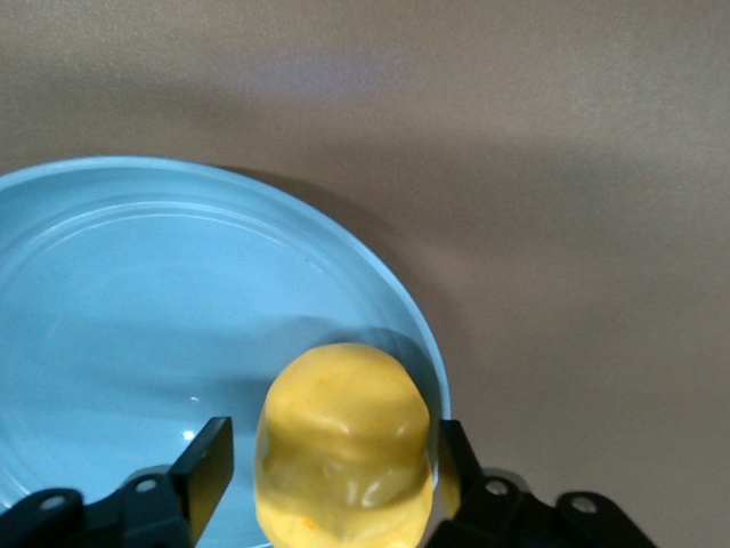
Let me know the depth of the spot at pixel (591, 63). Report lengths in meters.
Roughly 0.148 m from the viewpoint.

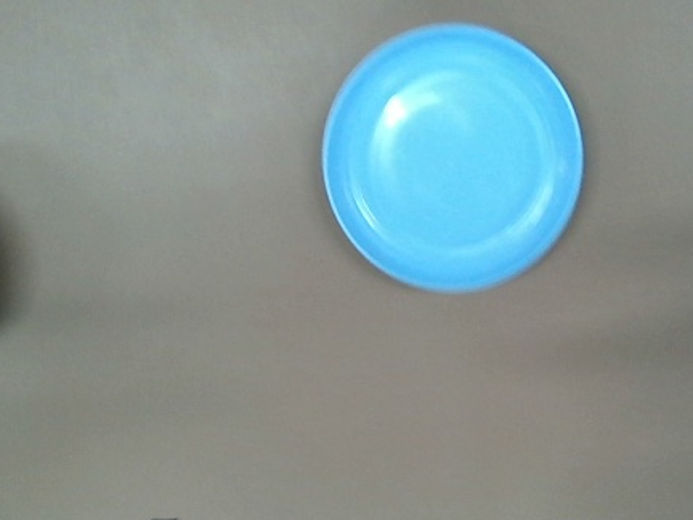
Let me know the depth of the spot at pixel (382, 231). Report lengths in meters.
Roughly 0.514 m from the viewpoint.

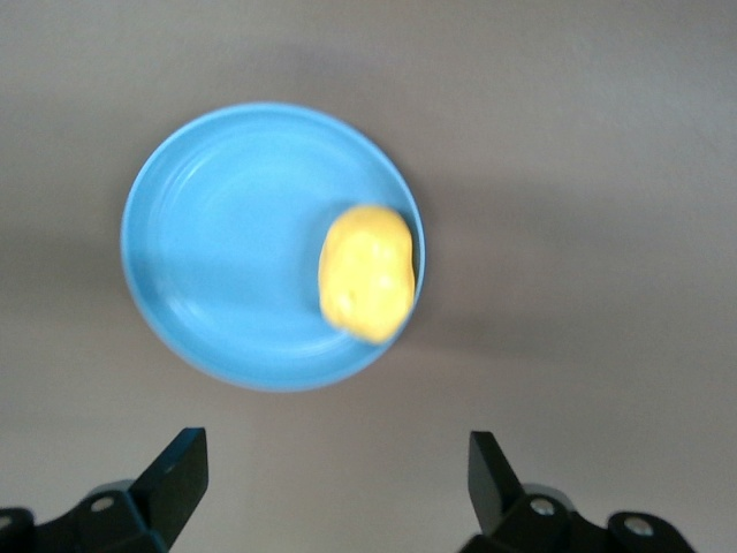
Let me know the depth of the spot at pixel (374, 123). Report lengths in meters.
Roughly 0.295 m from the viewpoint.

